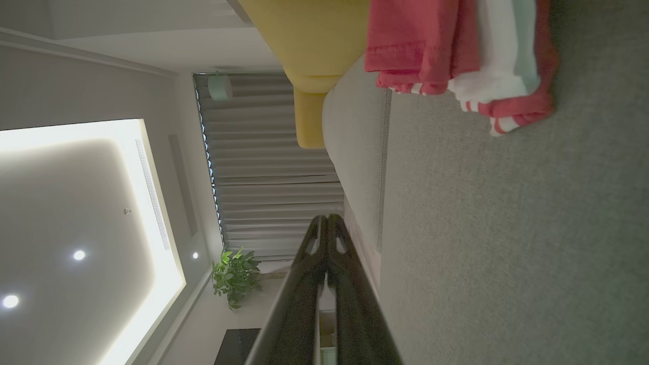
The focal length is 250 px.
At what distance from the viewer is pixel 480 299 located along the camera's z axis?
0.293m

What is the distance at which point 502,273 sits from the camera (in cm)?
25.9

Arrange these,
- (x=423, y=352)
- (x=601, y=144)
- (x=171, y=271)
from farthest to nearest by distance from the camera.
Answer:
1. (x=171, y=271)
2. (x=423, y=352)
3. (x=601, y=144)

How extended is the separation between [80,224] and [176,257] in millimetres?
1052

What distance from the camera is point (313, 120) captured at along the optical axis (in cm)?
200.2

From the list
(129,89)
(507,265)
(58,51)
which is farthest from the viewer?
(129,89)

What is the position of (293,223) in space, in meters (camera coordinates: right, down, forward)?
(-0.394, 0.269, 3.215)

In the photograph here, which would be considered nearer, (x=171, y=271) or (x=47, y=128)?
(x=47, y=128)

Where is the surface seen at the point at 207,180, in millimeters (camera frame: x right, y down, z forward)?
(-1360, -265, 2900)

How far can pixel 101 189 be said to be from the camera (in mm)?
1894

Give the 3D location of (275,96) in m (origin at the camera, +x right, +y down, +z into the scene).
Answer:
(-0.513, -1.112, 2.589)

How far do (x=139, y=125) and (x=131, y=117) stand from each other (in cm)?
10.4

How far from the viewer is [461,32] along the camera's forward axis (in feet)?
0.684

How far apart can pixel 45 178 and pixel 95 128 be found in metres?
0.500

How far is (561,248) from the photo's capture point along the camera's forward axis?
19.5 cm

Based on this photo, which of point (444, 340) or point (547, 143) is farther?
point (444, 340)

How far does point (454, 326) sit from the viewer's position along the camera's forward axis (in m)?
0.351

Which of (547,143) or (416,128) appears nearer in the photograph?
(547,143)

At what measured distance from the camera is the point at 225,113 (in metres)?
2.635

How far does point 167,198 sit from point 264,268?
1526 mm

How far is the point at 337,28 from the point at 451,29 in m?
0.644

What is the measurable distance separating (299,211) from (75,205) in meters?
2.046

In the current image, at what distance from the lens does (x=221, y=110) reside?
8.595 ft
